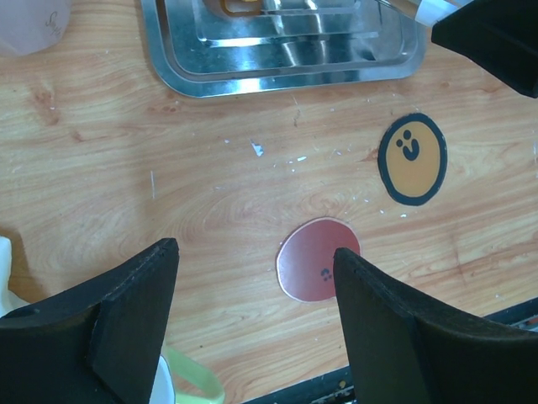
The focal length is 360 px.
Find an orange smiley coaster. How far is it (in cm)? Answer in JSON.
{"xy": [412, 160], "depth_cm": 36.3}
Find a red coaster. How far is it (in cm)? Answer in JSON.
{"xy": [306, 256], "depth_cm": 33.8}
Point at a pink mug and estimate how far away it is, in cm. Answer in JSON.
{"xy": [11, 27], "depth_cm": 19.3}
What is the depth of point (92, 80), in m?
0.275
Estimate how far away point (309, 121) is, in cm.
32.9
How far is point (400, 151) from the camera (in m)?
0.358
